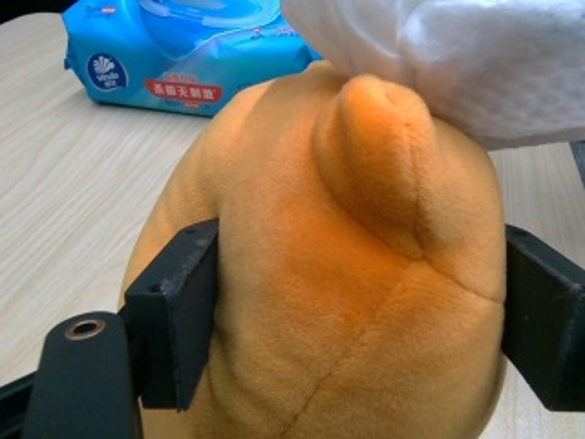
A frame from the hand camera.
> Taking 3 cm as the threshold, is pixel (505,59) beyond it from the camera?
yes
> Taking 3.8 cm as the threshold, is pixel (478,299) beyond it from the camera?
yes
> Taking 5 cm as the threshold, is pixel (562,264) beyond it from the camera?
yes
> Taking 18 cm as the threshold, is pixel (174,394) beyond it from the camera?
no
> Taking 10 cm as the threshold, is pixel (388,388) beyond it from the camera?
no
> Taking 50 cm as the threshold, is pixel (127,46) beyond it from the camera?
no
